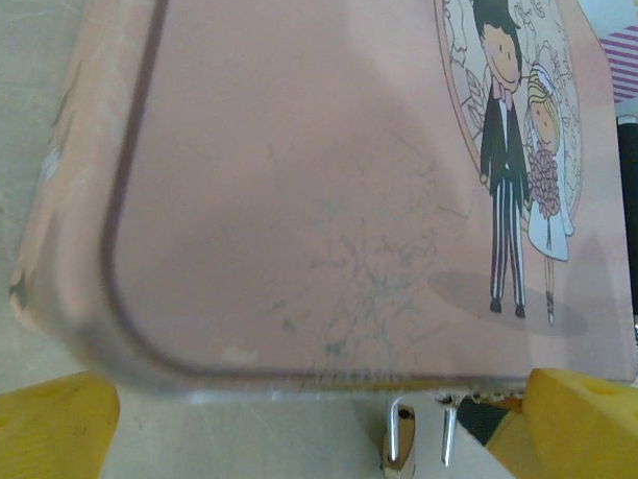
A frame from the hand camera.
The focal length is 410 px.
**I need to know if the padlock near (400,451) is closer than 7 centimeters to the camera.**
no

